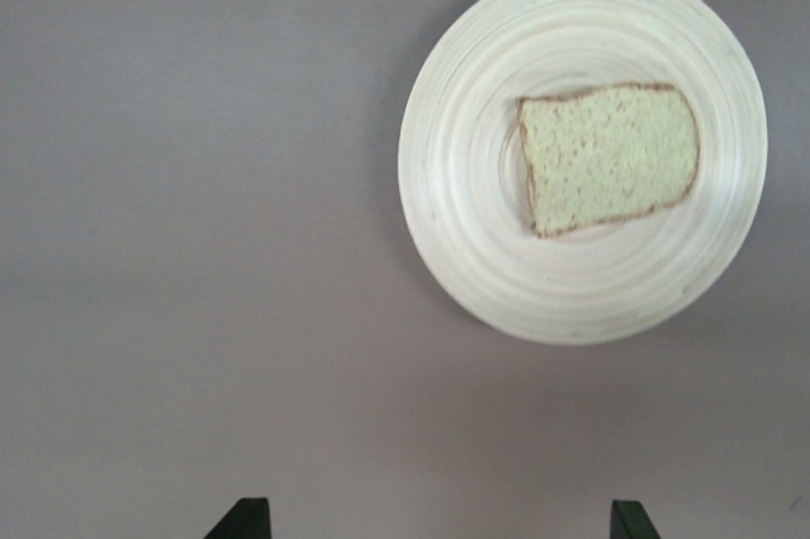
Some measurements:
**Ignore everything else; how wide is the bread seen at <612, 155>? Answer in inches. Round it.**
Approximately 6 in.

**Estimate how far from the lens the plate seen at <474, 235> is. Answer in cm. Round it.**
51 cm from the camera.

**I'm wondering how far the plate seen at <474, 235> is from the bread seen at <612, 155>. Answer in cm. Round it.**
Looks like 13 cm.

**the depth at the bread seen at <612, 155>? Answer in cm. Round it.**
48 cm from the camera.

